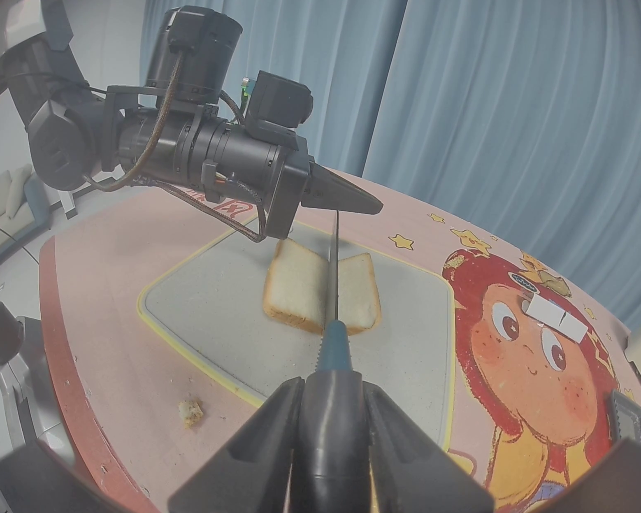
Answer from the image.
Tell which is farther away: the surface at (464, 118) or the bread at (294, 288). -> the surface at (464, 118)
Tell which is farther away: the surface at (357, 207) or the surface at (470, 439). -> the surface at (357, 207)
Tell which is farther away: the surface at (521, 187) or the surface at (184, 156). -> the surface at (521, 187)
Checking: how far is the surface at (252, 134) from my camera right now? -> 5.0 inches
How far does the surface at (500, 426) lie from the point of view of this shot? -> 3.8 inches
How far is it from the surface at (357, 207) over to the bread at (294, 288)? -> 3.4 inches
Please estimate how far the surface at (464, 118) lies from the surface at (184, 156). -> 37.9 inches
